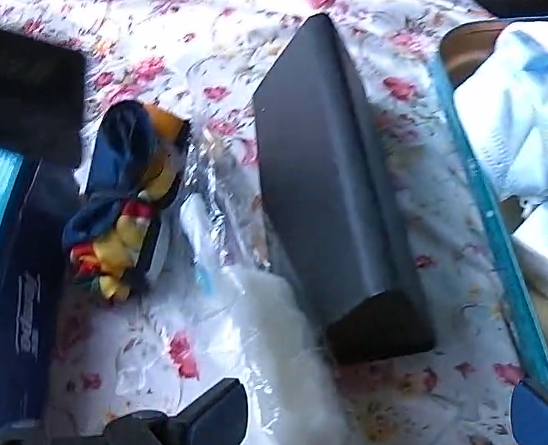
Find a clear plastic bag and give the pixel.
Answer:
[272,358]

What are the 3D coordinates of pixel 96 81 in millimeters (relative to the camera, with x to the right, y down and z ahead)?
(-124, -96, 363)

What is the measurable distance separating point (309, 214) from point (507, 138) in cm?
10.3

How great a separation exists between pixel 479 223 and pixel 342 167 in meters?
0.10

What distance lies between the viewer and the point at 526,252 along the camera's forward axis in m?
0.23

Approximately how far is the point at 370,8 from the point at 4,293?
0.934 feet

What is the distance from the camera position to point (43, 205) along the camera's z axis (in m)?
0.26

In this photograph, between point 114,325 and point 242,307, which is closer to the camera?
point 242,307

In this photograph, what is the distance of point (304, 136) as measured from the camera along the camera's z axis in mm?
240

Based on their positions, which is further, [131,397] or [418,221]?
[418,221]

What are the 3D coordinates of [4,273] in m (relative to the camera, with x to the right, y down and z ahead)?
(-0.118, 0.020, 0.222)

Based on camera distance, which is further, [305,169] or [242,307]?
[305,169]

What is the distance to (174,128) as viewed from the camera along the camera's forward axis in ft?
0.88

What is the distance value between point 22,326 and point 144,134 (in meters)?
0.10

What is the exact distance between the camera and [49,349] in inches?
9.77

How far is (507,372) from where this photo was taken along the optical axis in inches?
8.69

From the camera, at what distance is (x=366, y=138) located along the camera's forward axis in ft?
0.71

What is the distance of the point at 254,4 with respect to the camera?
0.38 m
